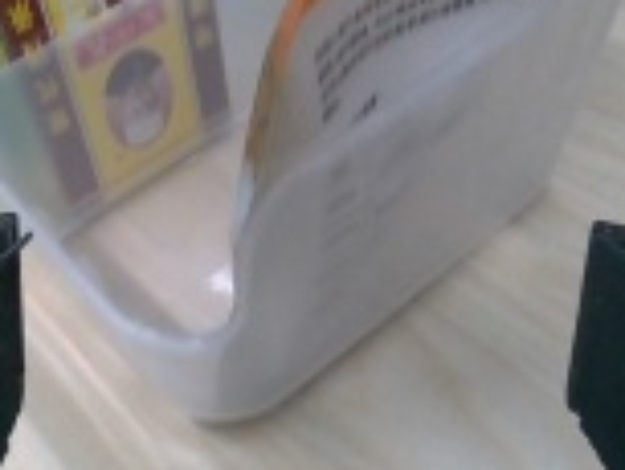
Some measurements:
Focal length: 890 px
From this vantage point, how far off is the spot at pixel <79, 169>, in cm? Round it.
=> Approximately 23 centimetres.
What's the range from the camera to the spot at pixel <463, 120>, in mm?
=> Approximately 176 millimetres.
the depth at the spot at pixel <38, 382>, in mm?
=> Approximately 224 millimetres.
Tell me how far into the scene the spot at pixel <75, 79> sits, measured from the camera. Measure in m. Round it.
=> Approximately 0.21 metres.
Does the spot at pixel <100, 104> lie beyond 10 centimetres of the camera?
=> Yep.
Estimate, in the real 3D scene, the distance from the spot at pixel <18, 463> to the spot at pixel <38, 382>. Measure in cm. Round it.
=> Approximately 2 centimetres.
